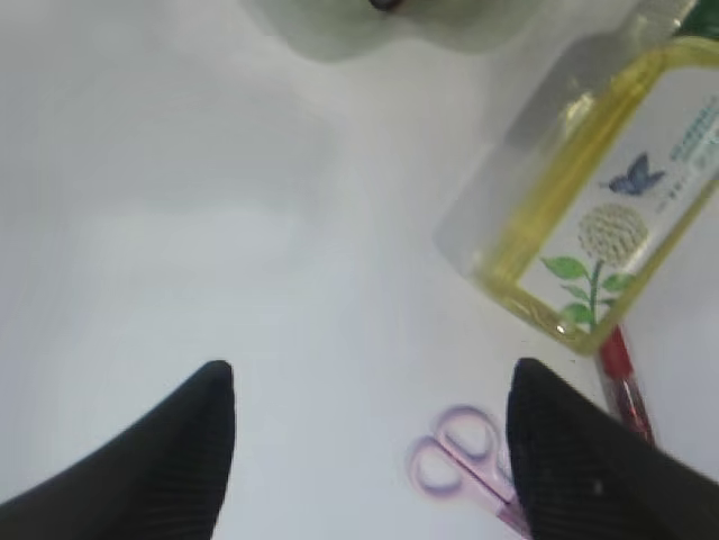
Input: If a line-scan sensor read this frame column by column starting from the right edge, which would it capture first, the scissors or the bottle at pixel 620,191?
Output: The bottle
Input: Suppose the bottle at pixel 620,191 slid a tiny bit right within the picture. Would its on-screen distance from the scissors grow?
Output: Yes
